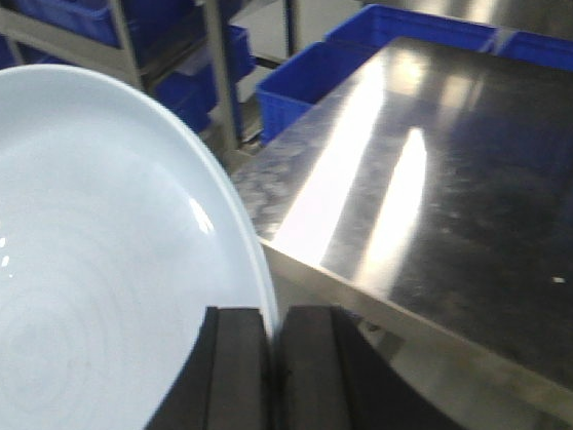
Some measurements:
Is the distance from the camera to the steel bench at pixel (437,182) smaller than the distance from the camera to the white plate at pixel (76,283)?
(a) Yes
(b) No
(b)
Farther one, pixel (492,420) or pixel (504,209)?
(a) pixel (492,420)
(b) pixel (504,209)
(a)
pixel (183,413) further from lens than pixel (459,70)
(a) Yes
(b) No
(b)
